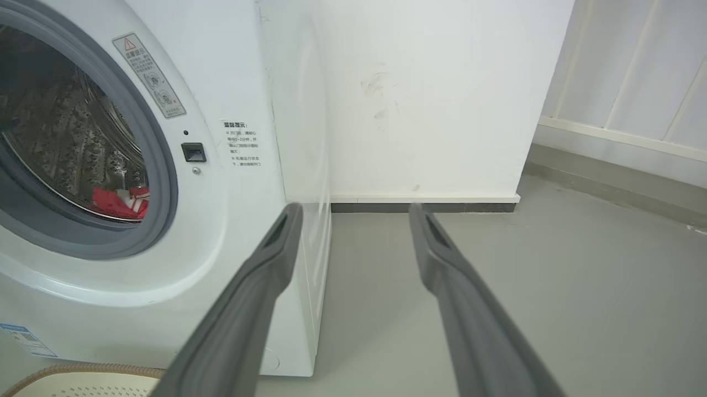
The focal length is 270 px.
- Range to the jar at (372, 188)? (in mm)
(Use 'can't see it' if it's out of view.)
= can't see it
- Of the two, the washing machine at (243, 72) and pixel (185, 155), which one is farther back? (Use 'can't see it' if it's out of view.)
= pixel (185, 155)
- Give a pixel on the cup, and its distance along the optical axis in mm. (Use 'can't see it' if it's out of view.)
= can't see it
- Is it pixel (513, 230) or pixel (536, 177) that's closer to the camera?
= pixel (513, 230)
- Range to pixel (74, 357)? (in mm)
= 515
